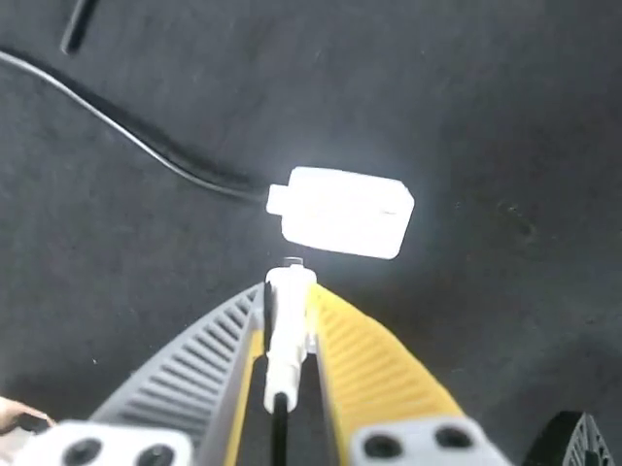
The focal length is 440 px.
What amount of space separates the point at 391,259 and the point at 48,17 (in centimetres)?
16.7

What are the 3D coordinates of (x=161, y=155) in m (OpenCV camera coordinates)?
(-0.057, -0.029, 0.181)

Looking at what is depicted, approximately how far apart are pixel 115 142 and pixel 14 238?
6.7 centimetres

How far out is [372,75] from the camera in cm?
17.0

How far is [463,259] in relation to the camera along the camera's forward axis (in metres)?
0.20

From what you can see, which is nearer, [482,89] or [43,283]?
[482,89]

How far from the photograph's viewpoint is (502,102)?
0.17 m

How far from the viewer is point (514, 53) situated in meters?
0.17

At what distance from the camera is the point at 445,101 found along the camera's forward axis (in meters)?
0.17

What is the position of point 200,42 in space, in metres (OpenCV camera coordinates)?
(-0.037, -0.069, 0.164)

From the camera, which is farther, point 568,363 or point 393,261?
point 568,363

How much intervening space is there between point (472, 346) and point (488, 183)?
0.09m

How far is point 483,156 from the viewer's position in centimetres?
18.5

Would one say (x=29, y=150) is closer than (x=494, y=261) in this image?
Yes

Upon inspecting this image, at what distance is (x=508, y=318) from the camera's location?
0.22 meters

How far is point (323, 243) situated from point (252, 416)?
0.12 m

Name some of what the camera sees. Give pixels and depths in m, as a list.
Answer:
- held plug [289,335]: 0.119 m
- outlet socket [344,215]: 0.176 m

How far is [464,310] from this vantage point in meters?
0.22
